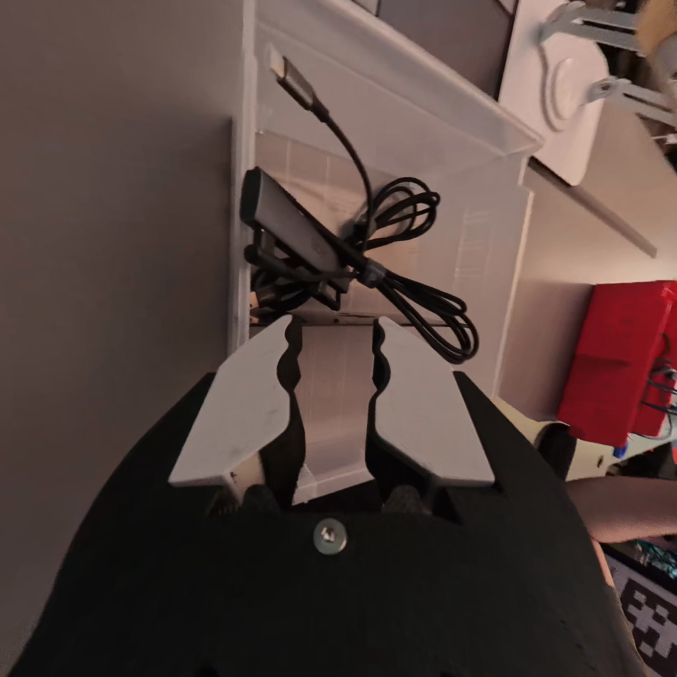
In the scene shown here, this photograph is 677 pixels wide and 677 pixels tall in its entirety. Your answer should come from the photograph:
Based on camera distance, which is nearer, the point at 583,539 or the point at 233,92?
the point at 583,539

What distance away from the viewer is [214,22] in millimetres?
182

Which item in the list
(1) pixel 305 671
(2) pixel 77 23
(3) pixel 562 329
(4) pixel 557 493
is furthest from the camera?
(3) pixel 562 329

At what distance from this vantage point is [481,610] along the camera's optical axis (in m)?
0.042

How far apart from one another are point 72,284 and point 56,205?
4.4 centimetres

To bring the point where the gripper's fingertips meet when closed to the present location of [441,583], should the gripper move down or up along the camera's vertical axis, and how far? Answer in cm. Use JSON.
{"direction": "down", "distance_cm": 4.8}

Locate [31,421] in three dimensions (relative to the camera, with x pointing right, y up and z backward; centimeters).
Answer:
(-18.9, -5.1, -17.5)

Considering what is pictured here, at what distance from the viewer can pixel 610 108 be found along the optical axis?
43.7 cm

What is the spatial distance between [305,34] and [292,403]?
0.553 ft

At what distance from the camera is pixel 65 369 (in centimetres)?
17.8

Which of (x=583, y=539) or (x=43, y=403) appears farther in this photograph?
(x=43, y=403)

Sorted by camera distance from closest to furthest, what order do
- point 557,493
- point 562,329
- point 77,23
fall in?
point 557,493
point 77,23
point 562,329

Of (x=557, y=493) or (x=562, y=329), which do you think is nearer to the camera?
(x=557, y=493)

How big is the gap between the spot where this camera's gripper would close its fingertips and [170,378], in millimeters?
145

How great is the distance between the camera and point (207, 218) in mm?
201

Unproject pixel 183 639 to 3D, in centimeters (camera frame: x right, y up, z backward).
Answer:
(-2.1, -4.2, -3.9)

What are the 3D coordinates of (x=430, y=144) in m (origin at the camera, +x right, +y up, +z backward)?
(0.071, 0.149, -0.218)

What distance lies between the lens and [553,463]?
0.550m

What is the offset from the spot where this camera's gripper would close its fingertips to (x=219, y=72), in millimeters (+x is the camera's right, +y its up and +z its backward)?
(-78, 167, -44)

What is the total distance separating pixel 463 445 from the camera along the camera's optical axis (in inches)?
2.74

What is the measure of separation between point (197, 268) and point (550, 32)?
453 mm

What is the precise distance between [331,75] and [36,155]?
0.548ft

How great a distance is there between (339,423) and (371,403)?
0.732 feet

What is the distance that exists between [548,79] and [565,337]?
38.7 cm

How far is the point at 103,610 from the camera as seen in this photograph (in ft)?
0.138

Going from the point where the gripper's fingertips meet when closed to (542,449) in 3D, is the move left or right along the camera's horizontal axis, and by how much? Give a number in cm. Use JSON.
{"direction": "right", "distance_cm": 39.2}

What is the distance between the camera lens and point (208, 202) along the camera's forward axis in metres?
0.200
